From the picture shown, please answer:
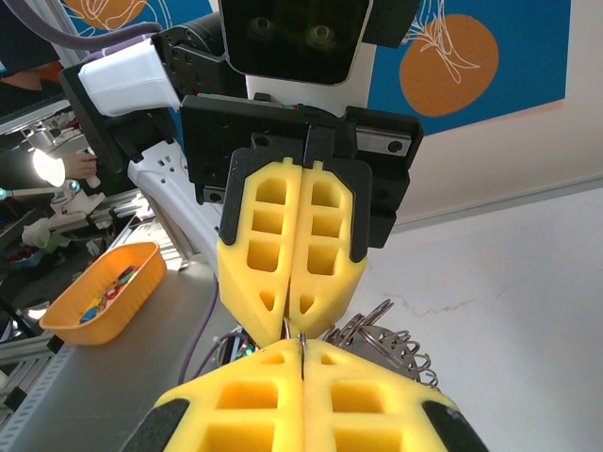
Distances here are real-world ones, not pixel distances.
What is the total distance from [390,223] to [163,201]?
13.29 inches

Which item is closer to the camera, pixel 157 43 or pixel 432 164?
pixel 157 43

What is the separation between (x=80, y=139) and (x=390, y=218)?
82.3 cm

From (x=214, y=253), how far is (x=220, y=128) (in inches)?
12.21

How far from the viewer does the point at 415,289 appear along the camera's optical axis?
1.831ft

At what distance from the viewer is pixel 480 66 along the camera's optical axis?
618 millimetres

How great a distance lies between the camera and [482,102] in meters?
0.650

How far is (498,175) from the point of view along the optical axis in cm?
72.9

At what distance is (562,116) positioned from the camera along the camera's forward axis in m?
0.660

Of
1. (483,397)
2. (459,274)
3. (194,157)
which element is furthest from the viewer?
(459,274)

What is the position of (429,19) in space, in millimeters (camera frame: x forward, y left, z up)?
(584, -206, 329)

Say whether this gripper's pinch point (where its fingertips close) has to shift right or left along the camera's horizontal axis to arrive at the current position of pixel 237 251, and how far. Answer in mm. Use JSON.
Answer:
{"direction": "left", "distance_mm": 21}

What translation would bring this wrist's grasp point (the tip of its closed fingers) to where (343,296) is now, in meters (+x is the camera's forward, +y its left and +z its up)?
(0.028, -0.013, 0.011)

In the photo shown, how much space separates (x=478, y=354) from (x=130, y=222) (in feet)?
3.241

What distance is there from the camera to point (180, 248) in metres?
0.830

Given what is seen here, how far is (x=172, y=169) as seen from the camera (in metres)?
0.450

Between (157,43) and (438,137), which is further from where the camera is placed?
(438,137)

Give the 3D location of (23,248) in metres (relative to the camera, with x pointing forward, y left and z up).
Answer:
(3.083, 2.325, -0.186)

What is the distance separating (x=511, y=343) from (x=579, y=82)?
0.485m

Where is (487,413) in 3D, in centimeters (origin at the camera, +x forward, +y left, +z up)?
(38.6, -19.8, -19.8)

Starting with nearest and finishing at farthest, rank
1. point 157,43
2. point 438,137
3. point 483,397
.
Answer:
point 157,43 → point 483,397 → point 438,137

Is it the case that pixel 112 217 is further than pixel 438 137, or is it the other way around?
pixel 112 217

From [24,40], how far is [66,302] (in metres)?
0.517

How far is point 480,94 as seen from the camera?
643mm

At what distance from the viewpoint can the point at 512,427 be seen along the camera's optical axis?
369 mm

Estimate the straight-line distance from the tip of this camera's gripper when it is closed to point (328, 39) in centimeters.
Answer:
9.4

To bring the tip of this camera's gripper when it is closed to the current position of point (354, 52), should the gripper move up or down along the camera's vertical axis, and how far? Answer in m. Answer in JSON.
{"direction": "up", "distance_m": 0.089}
